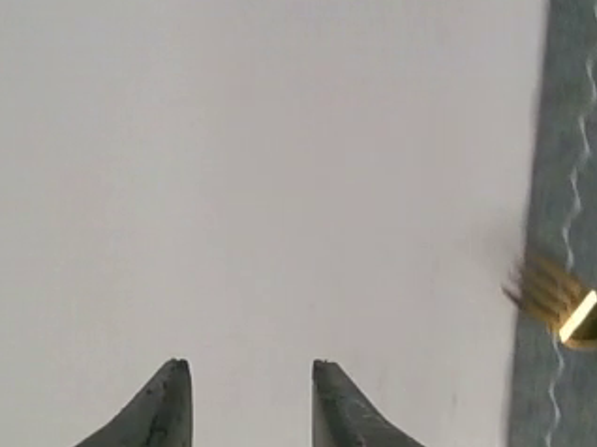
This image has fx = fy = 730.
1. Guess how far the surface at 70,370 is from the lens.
13.7 inches
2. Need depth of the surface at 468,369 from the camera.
13.0 inches
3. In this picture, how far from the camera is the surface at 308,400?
13.3 inches
